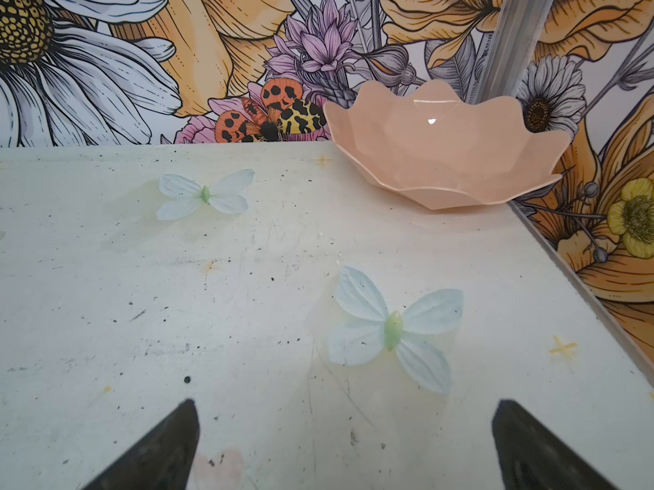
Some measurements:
The arm brings its fingertips to the peach bowl at (452, 154) by translating the gripper 14.0 centimeters right, 1.3 centimeters up and 33.2 centimeters forward.
With respect to the fingers, the small yellow cross at (562, 349) is located on the right.
In this image, the depth of the small yellow cross at (562, 349) is roughly 21.9 centimeters.
